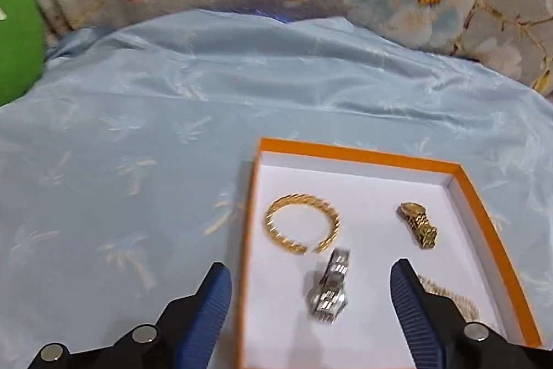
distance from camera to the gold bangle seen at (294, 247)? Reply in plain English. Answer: Maybe 25.0 cm.
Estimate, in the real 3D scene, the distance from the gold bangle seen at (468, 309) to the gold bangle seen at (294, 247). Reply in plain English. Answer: approx 14.6 cm
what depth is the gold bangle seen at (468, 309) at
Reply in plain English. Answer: Its depth is about 23.0 cm.
